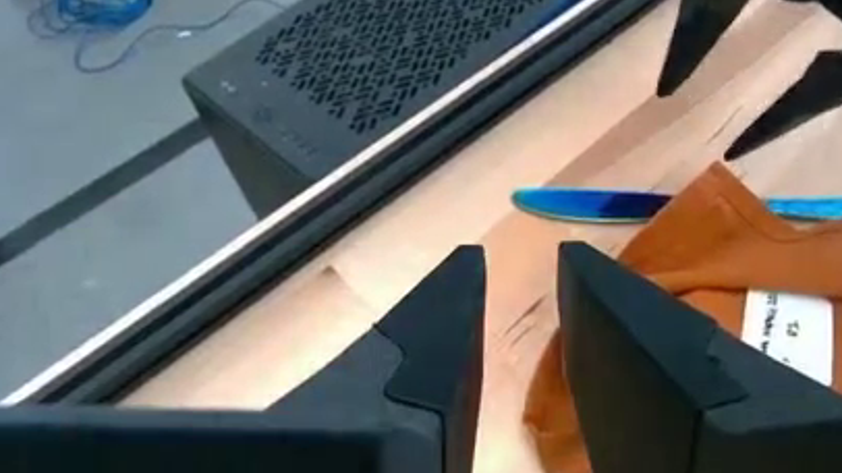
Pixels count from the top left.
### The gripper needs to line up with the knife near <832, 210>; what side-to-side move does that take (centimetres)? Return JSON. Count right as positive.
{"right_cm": 18.2}

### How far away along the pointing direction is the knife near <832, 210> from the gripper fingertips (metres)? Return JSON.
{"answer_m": 0.224}

